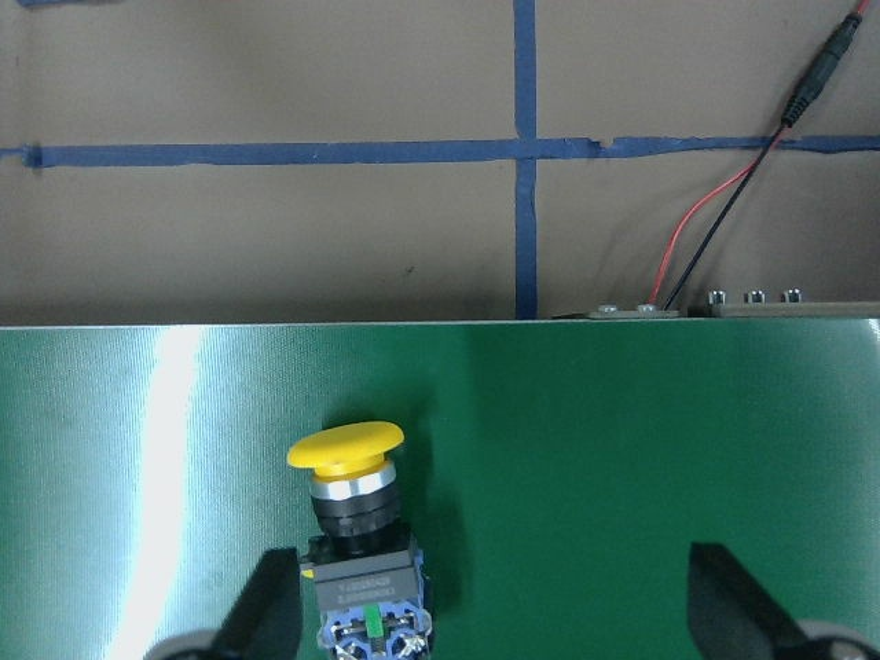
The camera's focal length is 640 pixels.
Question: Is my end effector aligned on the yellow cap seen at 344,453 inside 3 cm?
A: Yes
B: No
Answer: B

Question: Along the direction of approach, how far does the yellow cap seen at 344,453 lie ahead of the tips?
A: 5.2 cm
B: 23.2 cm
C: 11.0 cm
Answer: A

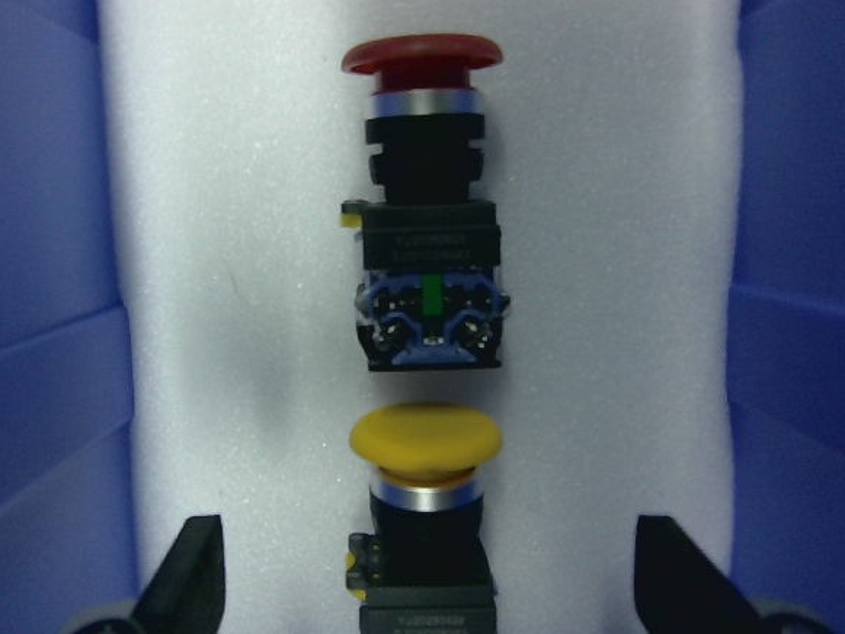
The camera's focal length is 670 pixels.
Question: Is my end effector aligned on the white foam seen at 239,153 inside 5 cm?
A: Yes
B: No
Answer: B

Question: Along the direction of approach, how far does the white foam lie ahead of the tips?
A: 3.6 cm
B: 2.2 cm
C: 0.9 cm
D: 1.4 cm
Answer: A

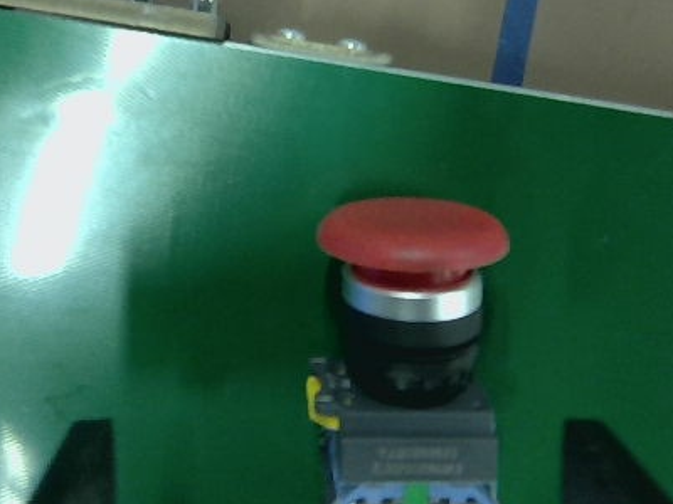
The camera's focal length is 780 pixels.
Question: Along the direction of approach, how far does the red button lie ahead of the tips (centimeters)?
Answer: 1.3 cm

